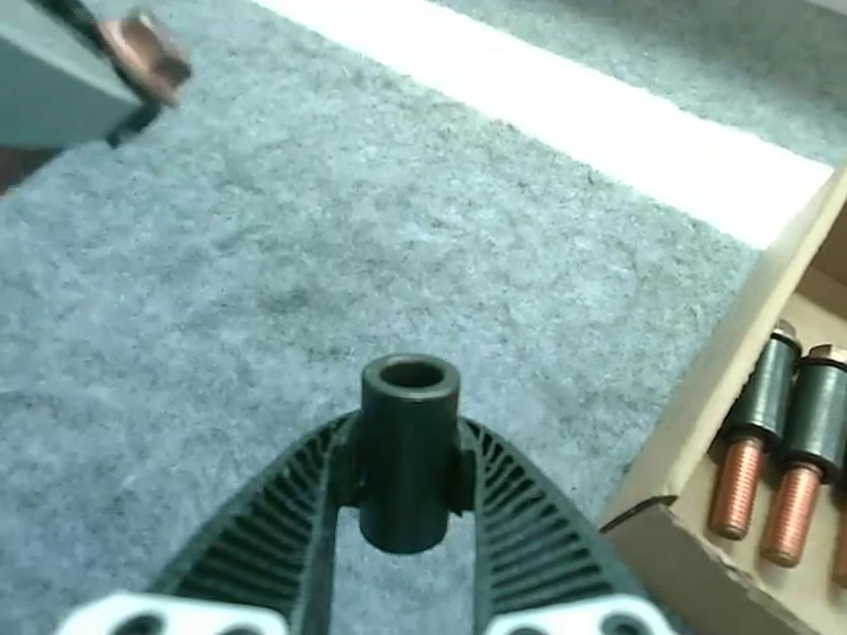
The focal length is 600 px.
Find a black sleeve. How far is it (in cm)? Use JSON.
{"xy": [408, 443], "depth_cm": 10.6}
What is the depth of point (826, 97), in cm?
30.2
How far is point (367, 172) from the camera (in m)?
0.238
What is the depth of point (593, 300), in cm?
21.8
